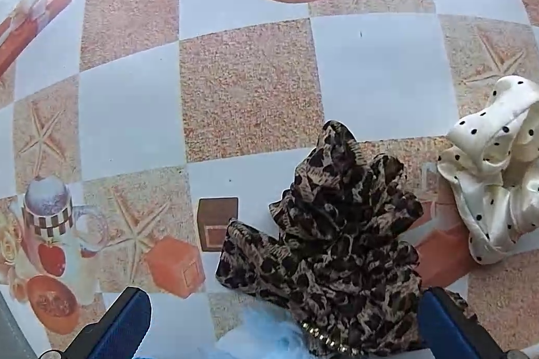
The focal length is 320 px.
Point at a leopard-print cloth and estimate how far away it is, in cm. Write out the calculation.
Location: (338, 268)
Endpoints: (297, 321), (400, 186)
Size in pixels = sqrt((400 - 297)^2 + (321 - 186)^2) = 170 px
Physical size: about 6.4 cm
Depth = focal length * physical size / size in pixels = 320 * 6.4 / 170 = 12.0 cm
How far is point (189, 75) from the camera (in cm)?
14.1
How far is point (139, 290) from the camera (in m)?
0.10
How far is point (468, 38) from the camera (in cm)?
12.8
